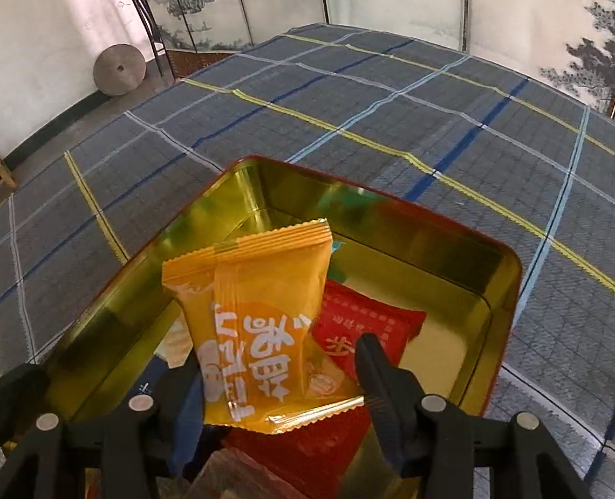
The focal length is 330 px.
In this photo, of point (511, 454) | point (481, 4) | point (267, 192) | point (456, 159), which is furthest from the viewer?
point (481, 4)

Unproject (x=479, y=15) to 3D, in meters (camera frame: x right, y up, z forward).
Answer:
(0.507, 0.669, 0.680)

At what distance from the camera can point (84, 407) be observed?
0.15 m

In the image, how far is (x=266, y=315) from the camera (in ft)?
0.33

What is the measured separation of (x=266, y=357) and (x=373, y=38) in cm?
57.7

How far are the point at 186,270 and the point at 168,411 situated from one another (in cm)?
5.4

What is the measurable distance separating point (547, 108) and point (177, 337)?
1.530 ft

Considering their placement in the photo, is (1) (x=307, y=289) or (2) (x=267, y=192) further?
(2) (x=267, y=192)

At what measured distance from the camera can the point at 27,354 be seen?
7.07 inches

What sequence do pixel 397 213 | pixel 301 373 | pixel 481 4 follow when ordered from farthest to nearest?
pixel 481 4
pixel 397 213
pixel 301 373

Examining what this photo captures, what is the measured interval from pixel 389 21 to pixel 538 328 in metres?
1.08

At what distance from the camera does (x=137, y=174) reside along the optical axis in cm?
30.1

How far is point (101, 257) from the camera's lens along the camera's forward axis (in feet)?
0.77

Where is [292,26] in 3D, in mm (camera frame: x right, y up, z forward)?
(-48, 909, 1127)

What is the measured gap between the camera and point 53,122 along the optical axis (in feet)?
6.75

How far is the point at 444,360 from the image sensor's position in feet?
0.52

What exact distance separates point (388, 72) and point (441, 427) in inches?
16.80

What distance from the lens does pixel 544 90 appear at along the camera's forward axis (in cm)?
34.7

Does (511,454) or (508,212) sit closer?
(511,454)

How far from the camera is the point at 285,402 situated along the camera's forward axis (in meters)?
0.09

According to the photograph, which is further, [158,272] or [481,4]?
[481,4]

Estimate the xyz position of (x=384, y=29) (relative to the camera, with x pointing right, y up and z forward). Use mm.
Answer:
(270, 735, 915)

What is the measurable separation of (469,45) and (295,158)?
892mm
